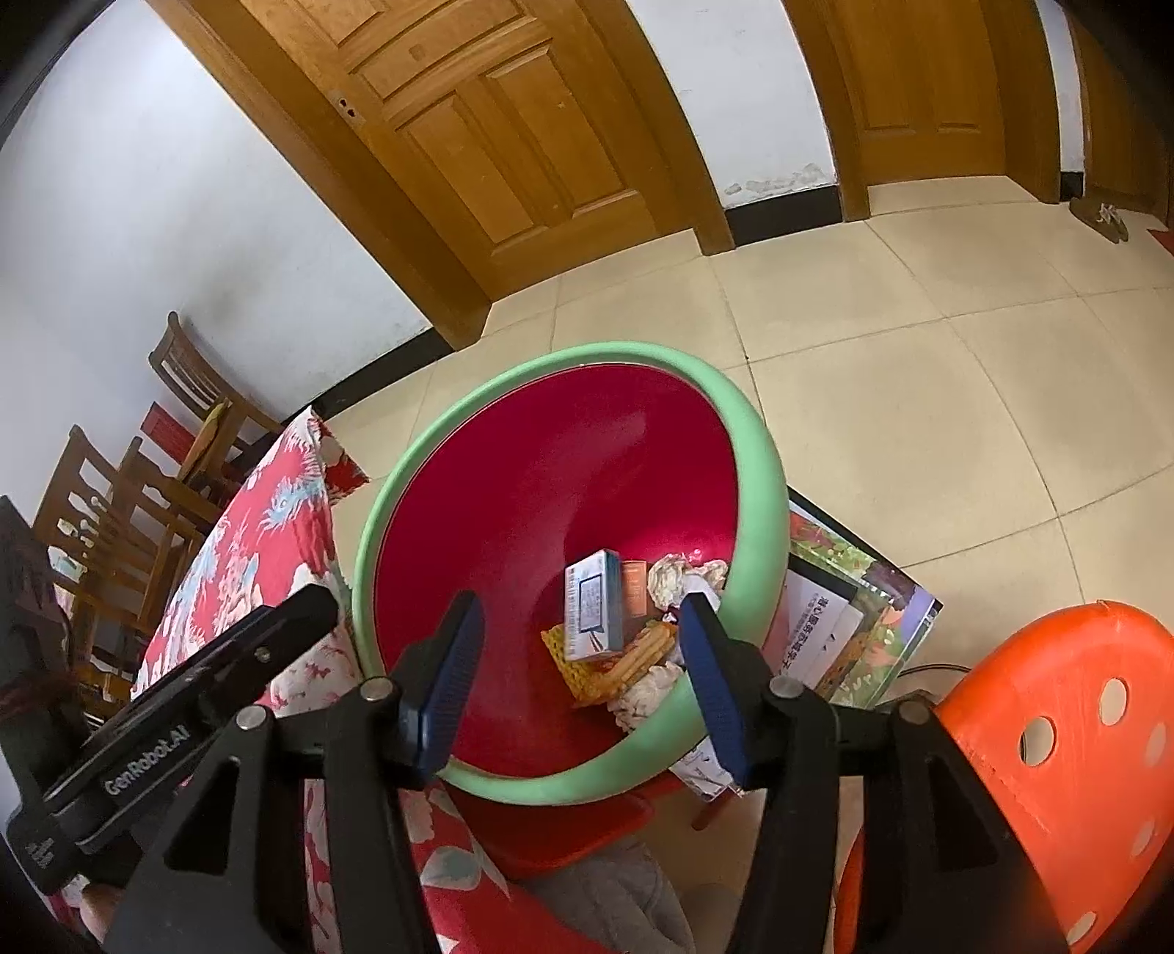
- the white box, width
Give it in centimeters. Round it.
- about 5 centimetres
- Now find how far the printed sheet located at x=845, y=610 is from the red floral cloth located at x=249, y=541. Give it in centimeters. Round it.
- about 54 centimetres
